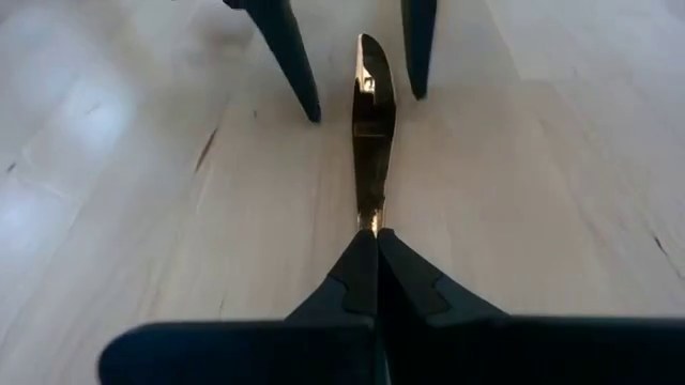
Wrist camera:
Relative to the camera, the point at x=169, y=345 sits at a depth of 3 cm.
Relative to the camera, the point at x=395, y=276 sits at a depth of 8 cm.
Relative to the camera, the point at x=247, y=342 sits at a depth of 3 cm.
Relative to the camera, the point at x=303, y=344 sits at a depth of 3 cm.
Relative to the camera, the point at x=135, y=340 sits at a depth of 3 cm.
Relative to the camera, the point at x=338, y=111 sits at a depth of 14 cm.
